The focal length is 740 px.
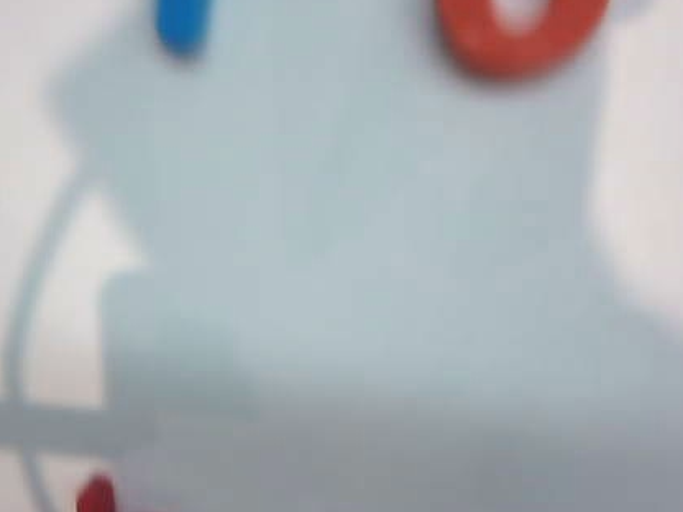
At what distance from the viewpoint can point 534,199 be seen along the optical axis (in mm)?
119

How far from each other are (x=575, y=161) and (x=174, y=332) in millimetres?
72

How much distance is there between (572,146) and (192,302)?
0.067m

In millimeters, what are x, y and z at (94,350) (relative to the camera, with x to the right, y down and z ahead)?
(-45, 17, 134)

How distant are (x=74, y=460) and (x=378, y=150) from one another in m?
0.083

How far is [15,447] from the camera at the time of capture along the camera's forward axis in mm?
141

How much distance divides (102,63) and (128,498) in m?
0.081

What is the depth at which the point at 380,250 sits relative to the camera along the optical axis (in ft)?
0.405

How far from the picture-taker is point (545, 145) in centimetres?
11.7

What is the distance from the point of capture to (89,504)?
141mm

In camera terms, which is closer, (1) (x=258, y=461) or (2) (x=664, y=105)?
(2) (x=664, y=105)

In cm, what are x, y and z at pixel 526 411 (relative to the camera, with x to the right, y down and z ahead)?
(3.1, 2.6, 12.7)

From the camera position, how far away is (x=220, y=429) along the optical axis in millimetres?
135

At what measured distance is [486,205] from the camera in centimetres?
12.0

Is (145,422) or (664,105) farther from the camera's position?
(145,422)

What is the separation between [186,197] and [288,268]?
0.021m

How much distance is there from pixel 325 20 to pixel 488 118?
29mm

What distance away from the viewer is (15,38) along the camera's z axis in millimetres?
121

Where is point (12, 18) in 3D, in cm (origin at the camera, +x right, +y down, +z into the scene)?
(-5.3, -3.8, 12.1)

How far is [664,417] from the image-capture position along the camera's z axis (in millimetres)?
125
